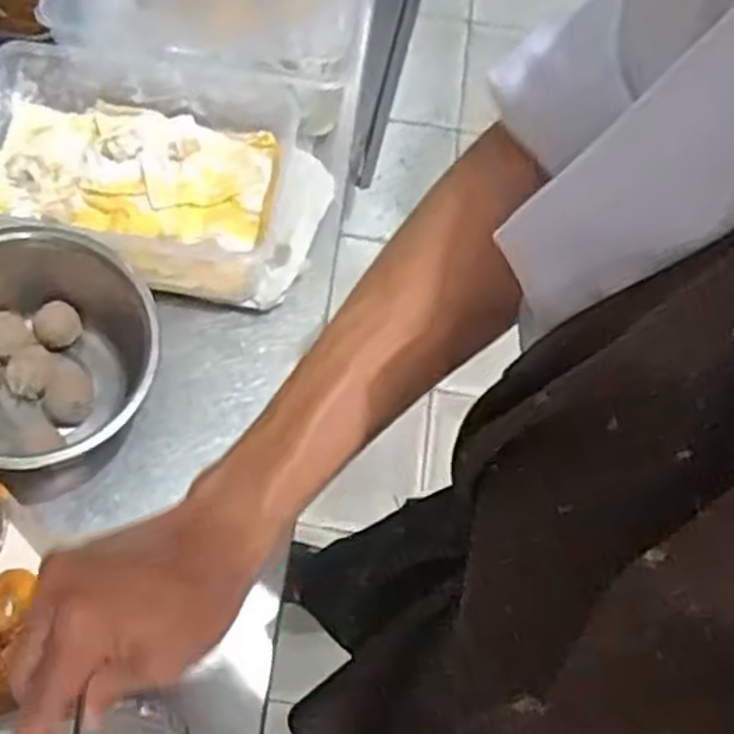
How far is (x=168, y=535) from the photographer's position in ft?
1.26

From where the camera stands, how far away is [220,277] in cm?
64.3

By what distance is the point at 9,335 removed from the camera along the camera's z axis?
1.998ft

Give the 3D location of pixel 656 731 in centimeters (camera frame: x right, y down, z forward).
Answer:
(8.0, 10.2, 24.7)

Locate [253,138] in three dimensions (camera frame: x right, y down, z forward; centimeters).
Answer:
(-9.5, -18.3, 72.5)

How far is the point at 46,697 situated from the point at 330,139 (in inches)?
20.88

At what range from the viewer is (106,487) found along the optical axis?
597 millimetres

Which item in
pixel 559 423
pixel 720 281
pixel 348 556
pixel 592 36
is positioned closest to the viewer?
pixel 720 281

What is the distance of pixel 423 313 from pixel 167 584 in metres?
0.17

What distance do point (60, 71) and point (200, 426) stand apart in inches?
11.99

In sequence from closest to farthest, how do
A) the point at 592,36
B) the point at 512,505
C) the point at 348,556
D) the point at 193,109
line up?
the point at 512,505 → the point at 592,36 → the point at 348,556 → the point at 193,109

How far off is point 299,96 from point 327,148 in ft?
0.20

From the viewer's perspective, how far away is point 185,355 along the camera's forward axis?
0.65 meters

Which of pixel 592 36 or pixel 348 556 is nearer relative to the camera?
pixel 592 36

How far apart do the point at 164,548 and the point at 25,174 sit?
41.5cm

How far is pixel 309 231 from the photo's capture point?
2.321 ft

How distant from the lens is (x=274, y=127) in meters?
0.72

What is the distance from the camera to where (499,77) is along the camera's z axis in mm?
411

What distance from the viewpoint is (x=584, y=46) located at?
1.290 ft

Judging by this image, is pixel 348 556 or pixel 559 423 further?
pixel 348 556

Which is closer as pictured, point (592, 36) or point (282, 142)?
point (592, 36)

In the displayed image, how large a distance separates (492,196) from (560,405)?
0.498 feet

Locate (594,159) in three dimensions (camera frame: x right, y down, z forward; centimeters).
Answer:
(6.4, -5.9, 27.5)
